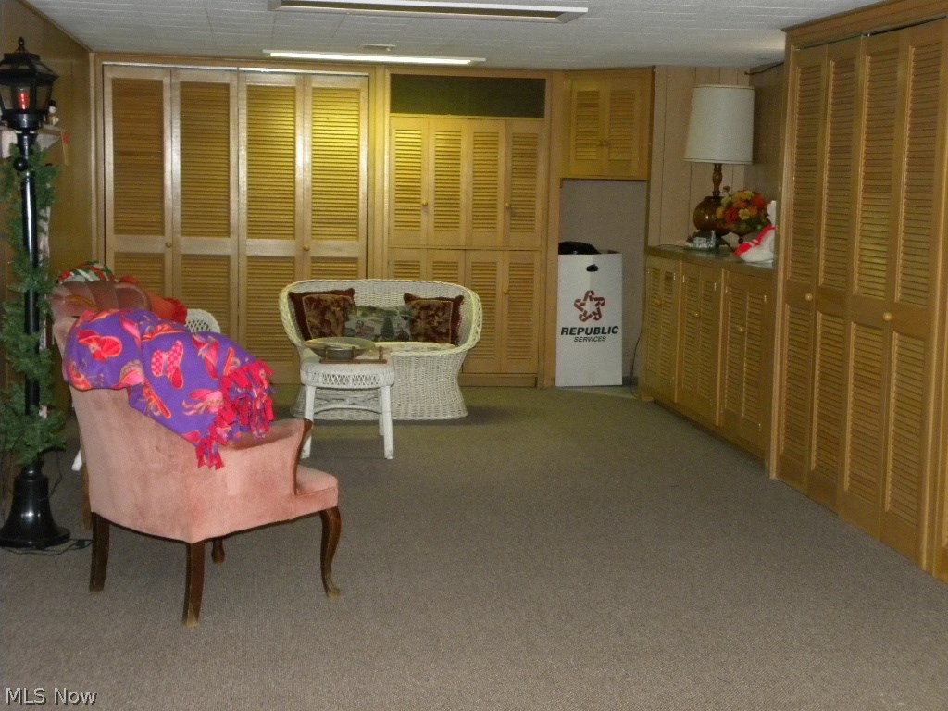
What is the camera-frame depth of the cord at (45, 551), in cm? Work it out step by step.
Edges: (0, 548), (89, 539)
Actual size parallel to the image plane ≈ 33.3 cm
Size in pixels = √((89 - 0)² + (548 - 539)²) = 89 px
Focal length ≈ 1590 px
Distance from the camera = focal length · actual size / size in pixels = 1590 · 33.3 / 89 = 594.9 cm
